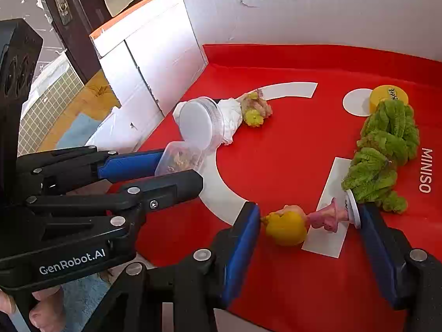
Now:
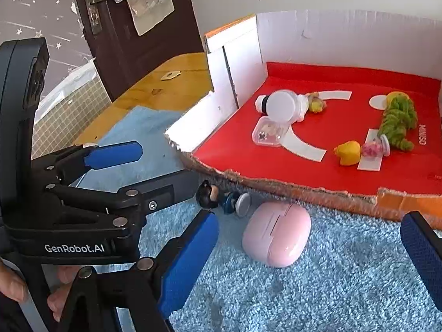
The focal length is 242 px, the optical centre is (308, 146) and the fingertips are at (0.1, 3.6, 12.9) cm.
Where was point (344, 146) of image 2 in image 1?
[276, 218]
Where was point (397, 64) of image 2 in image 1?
[391, 40]
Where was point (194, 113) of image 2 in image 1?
[96, 142]
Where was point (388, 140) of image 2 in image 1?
[359, 202]
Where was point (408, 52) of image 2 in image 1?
[408, 21]
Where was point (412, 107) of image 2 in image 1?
[411, 120]
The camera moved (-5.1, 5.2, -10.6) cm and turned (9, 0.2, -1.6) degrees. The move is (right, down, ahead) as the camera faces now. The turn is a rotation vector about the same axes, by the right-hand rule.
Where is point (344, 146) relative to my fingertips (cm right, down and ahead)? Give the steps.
Same point in image 1: (276, 218)
Lens distortion: small
Without the rotation = (276, 218) rotated by (-9, -0.2, 1.6) degrees = (270, 261)
Shift in y = 261 - 146 = 115 px
Pixels from centre = 261 - 146 = 115 px
Depth = (focal length * move down - pixels from centre * move ahead) / shift = (242 * 5.2 - 115 * (-10.6)) / 115 = (1258.4 - (-1219)) / 115 = 2477.4 / 115 = 21.5 cm
Right of the camera = (x - centre x) * depth / focal length = (344 - 308) * 21.5 / 242 = 3.2 cm
Down from the camera = (y - centre y) * depth / focal length = (146 - 146) * 21.5 / 242 = 0.0 cm
From the fingertips = (right, down, depth) - fingertips = (3.2, 0.0, 21.5) - (0.1, 3.6, 12.9) = (3.1, -3.6, 8.6) cm
Would the fingertips close on that exact spot? no
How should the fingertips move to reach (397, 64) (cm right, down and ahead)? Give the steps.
Same point in image 1: (391, 40)
Lens distortion: large, but it mostly cancels out here
Without the rotation = (391, 40) rotated by (-9, -0.2, 1.6) degrees = (388, 85)
Shift in y = 85 - 64 = 21 px
Pixels from centre = 85 - 146 = -61 px
Depth = (focal length * move down - pixels from centre * move ahead) / shift = (242 * 5.2 - (-61) * (-10.6)) / 21 = (1258.4 - 646.6) / 21 = 611.8 / 21 = 29.1 cm
Right of the camera ~ 11.9 cm
Down from the camera ~ -10.8 cm
From the fingertips = (right, down, depth) - fingertips = (11.9, -10.8, 29.1) - (0.1, 3.6, 12.9) = (11.8, -14.4, 16.2) cm
Would the fingertips close on that exact spot? no
